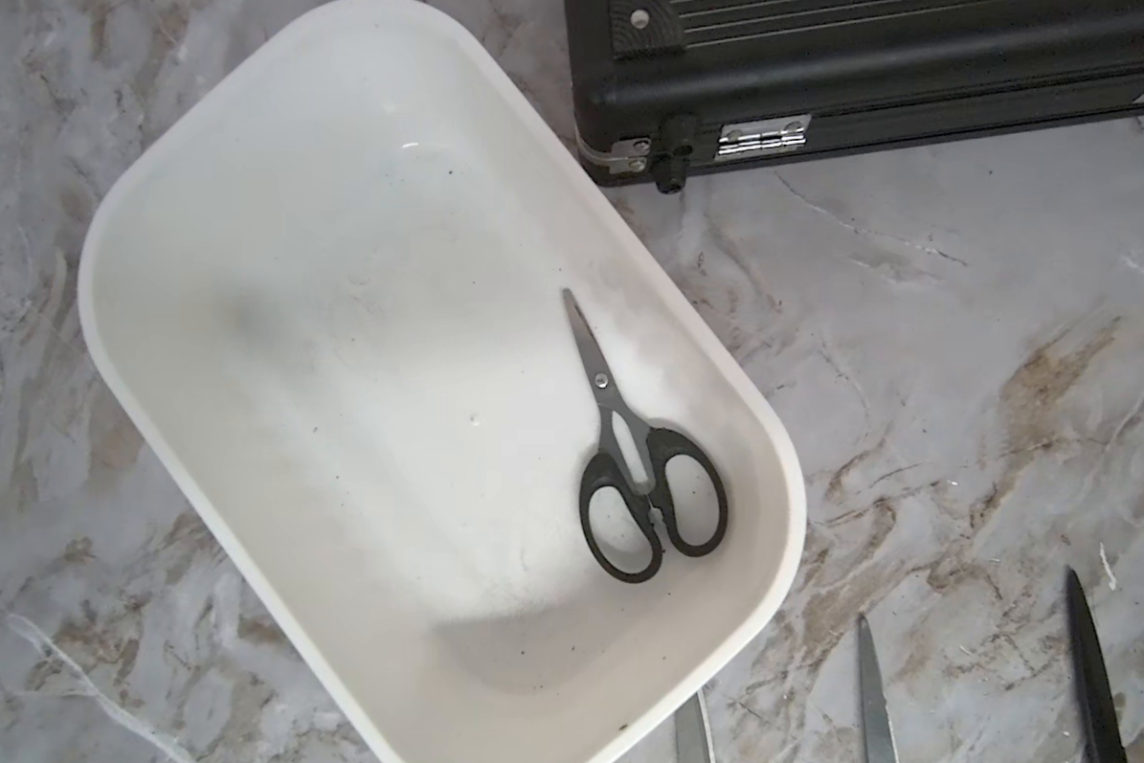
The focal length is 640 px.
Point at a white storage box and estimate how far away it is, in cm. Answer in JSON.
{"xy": [120, 351], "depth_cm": 21.9}
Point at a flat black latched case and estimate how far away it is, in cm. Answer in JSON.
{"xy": [982, 4], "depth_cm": 21.0}
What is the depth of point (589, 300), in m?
0.270
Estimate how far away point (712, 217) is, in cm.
27.2
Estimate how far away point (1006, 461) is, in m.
0.264
